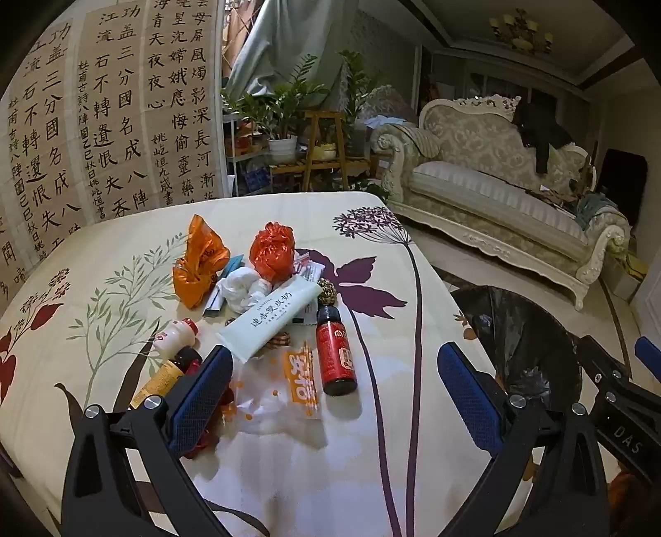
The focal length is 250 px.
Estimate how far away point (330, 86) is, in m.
1.358
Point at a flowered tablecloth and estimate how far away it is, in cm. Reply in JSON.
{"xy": [393, 231], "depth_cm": 35.4}
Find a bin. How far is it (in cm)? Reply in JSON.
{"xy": [521, 343], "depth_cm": 35.5}
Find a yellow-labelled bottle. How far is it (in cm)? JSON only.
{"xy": [165, 376], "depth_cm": 14.3}
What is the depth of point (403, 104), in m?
3.296
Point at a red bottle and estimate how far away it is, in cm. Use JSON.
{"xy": [336, 355], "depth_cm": 17.0}
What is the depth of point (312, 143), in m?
1.127
